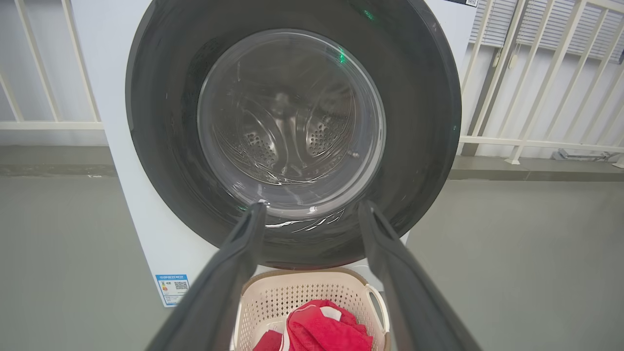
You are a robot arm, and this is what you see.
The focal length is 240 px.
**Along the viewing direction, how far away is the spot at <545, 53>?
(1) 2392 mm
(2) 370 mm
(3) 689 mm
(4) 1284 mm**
(4)

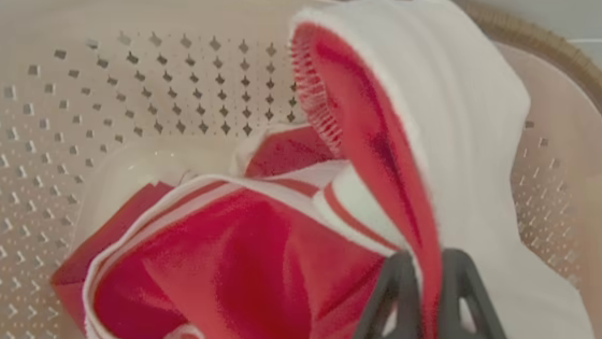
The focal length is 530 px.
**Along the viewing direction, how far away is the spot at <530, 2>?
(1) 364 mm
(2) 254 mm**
(2)

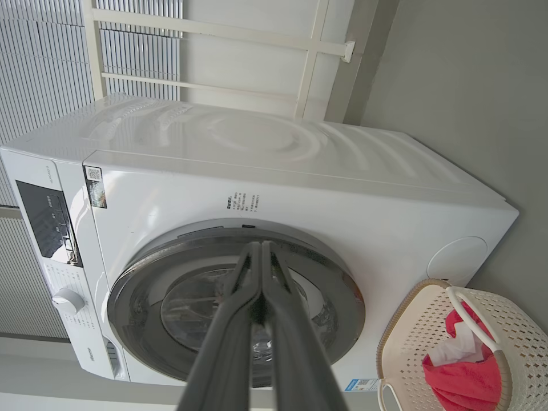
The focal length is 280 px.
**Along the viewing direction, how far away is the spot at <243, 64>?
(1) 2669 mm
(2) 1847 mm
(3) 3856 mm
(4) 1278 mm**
(4)

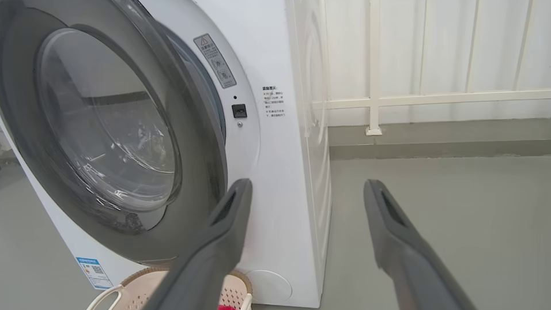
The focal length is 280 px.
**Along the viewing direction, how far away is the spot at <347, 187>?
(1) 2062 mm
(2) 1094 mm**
(2)

